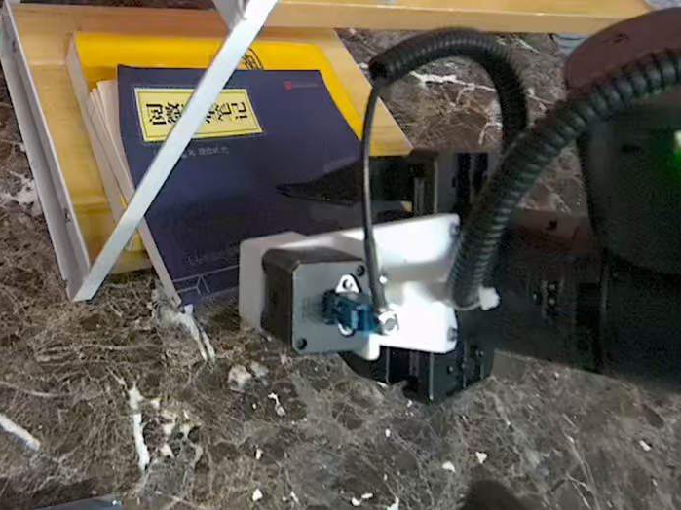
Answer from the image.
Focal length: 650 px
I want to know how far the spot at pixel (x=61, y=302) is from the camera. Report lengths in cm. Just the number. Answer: 35.0
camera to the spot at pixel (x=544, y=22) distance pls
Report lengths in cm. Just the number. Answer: 35.2
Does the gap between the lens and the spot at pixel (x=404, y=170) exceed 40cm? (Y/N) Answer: N
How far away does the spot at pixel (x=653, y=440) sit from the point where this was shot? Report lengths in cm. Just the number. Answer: 57.5
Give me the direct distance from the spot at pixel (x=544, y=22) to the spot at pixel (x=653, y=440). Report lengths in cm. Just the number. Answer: 33.2
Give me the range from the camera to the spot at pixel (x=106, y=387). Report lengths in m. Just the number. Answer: 0.344
